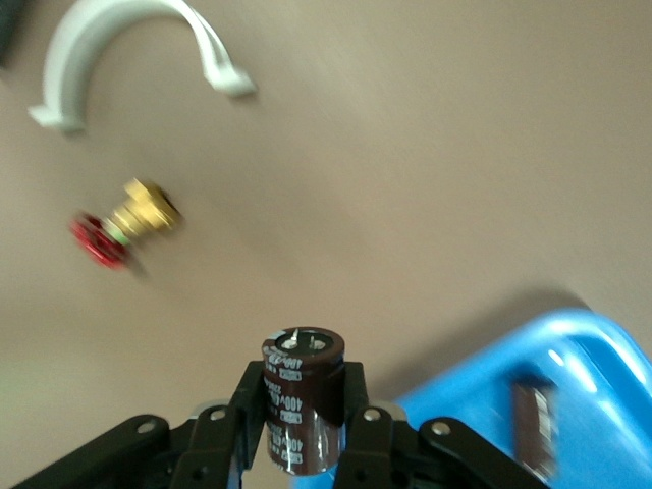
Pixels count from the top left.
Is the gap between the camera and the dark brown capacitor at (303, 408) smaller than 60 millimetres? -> Nope
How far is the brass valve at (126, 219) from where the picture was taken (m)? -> The brass valve at (126, 219) sits 0.320 metres from the camera.
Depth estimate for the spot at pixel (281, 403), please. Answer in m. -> Along the camera's viewing axis, the spot at pixel (281, 403) is 0.136 metres out.
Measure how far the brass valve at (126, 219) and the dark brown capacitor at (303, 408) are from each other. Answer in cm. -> The real-world distance between the brass valve at (126, 219) and the dark brown capacitor at (303, 408) is approximately 25.5 centimetres.
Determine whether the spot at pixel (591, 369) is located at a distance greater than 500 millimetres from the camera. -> Nope
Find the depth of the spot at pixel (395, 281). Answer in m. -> Seen from the camera, the spot at pixel (395, 281) lies at a depth of 0.299 metres.
